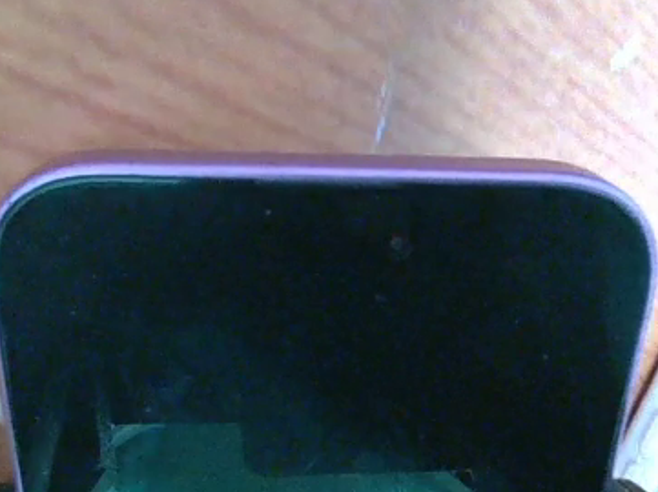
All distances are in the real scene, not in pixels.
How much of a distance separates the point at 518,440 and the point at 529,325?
15mm

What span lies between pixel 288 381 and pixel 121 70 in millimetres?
39

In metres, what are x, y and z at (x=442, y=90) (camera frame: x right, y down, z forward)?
(0.016, -0.022, 0.102)

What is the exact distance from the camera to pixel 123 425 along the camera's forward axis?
0.078m

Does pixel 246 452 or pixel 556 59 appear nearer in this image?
pixel 246 452

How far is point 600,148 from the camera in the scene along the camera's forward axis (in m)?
0.126

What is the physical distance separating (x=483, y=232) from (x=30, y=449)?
55 millimetres

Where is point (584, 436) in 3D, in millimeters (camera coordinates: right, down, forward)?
(30, 23, 85)

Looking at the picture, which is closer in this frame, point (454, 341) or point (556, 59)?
point (454, 341)

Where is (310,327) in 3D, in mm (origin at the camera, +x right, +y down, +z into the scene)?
(-2, 9, 76)

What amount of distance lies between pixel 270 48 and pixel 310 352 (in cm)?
3.6

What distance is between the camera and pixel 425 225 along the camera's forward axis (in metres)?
0.074

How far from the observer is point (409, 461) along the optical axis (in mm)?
84

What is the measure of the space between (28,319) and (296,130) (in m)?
0.040

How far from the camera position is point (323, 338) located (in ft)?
0.253

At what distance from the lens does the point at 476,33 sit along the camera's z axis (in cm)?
10.1

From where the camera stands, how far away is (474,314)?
78mm

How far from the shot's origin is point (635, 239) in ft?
0.251

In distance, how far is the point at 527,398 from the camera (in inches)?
3.25

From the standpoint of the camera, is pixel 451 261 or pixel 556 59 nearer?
pixel 451 261
